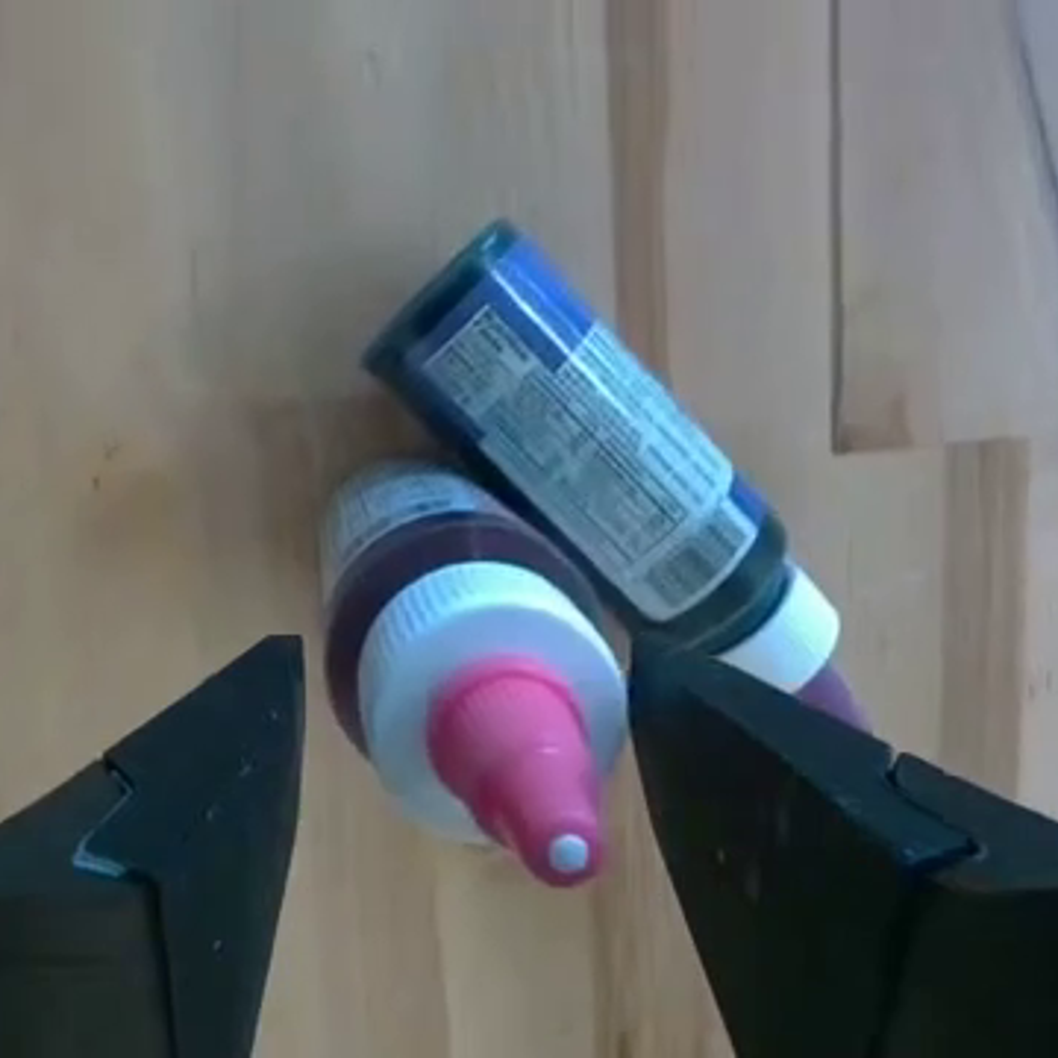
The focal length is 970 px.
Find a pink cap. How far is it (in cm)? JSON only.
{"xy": [512, 771], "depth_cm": 8.8}
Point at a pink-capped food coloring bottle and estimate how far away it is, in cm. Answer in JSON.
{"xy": [448, 636], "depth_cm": 9.9}
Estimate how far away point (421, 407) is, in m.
0.161
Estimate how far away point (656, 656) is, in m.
0.099
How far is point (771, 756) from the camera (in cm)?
7.5
